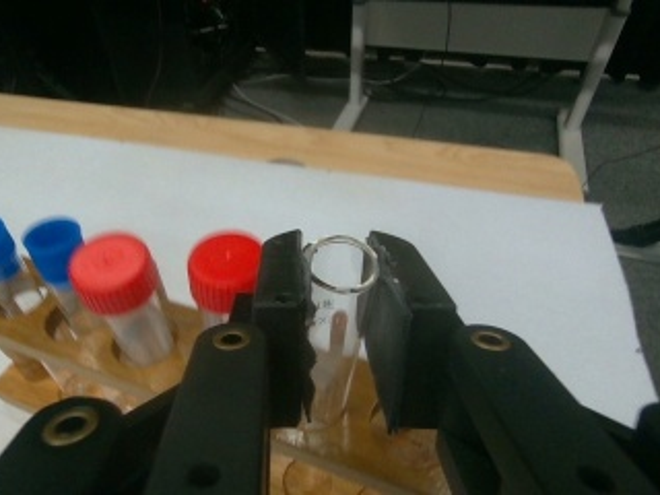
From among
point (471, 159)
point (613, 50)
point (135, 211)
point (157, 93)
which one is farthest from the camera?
point (613, 50)

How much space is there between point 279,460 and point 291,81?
1.932 m

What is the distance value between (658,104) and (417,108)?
0.873 metres

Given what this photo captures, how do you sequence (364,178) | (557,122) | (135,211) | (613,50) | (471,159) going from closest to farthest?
(135,211)
(364,178)
(471,159)
(557,122)
(613,50)

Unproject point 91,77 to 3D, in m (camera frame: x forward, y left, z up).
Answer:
(1.425, 0.798, 0.571)

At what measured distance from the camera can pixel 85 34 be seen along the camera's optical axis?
1.338 meters

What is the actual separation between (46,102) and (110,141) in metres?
0.186

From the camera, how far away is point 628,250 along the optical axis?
119.5cm

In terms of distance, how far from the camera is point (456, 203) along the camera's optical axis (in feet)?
1.114

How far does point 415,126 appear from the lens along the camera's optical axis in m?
1.647

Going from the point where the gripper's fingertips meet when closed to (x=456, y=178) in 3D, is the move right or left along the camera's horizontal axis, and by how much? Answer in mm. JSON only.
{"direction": "right", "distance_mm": 109}

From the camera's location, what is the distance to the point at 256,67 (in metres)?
2.040

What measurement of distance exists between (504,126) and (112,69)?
1.362m

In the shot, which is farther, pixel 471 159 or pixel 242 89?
pixel 242 89

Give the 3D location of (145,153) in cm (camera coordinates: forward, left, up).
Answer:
(38.9, 16.7, 8.5)

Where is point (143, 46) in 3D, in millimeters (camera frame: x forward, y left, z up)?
(1385, 601, 648)

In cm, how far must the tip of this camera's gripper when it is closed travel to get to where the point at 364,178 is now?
25.9

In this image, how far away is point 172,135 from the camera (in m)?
0.452

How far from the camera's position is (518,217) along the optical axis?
328 millimetres

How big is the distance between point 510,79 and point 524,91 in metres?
0.109

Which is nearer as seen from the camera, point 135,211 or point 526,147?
point 135,211

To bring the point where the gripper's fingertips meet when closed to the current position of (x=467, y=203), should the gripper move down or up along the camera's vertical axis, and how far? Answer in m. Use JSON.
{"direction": "up", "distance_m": 0.041}

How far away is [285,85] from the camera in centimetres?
190.3

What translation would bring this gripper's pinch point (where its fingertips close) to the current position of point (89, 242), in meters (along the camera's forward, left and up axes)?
(0.001, 0.062, 0.010)

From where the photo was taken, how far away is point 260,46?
6.819ft

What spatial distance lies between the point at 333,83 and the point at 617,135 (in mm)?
1055

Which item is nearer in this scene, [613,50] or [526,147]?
[526,147]
